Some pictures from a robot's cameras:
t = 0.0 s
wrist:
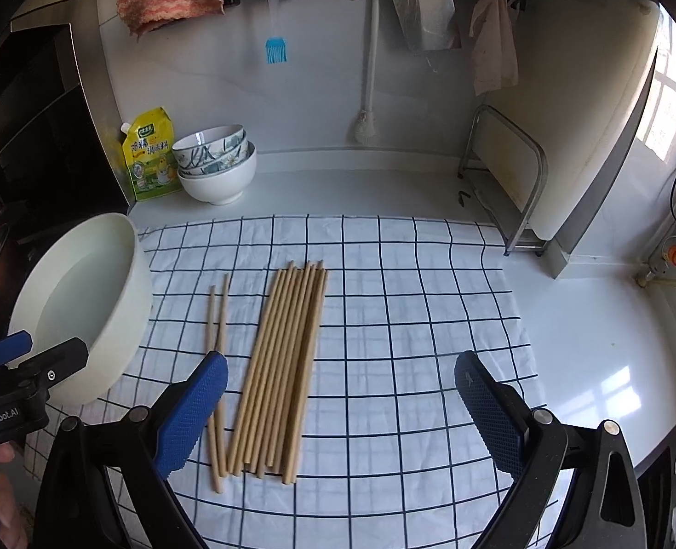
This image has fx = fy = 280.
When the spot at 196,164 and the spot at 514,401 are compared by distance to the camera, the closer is the spot at 514,401.
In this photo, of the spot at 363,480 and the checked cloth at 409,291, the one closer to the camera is the spot at 363,480.
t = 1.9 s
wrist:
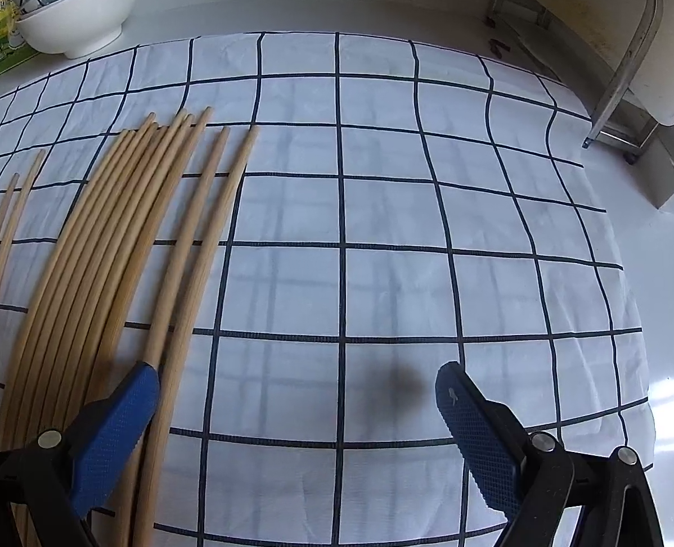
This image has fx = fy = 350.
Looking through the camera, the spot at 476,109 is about 18.3 cm away.
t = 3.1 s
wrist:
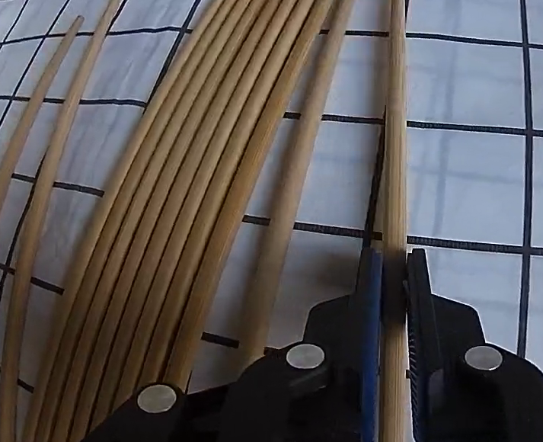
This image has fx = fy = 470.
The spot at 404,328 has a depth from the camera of 11.9 cm.
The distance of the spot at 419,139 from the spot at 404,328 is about 6.0 cm.
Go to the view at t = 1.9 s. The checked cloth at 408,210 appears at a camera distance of 15.3 cm.
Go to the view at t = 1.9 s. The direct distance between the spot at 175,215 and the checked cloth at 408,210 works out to 10.5 cm.
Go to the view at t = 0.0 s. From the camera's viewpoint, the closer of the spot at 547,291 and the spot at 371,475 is the spot at 371,475.
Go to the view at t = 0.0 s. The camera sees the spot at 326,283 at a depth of 32.8 cm.
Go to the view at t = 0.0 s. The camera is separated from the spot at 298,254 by 35.7 cm.
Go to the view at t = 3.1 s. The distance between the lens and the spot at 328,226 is 13.9 cm.
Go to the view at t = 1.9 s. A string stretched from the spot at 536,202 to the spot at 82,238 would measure 23.1 cm.
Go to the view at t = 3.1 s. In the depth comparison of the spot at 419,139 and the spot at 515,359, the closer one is the spot at 515,359.
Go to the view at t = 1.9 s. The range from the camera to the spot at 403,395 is 11.7 cm.
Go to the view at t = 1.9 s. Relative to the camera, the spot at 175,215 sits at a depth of 14.2 cm.
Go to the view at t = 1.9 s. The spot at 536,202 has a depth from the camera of 16.5 cm.
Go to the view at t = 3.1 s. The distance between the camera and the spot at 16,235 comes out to 17.4 cm.
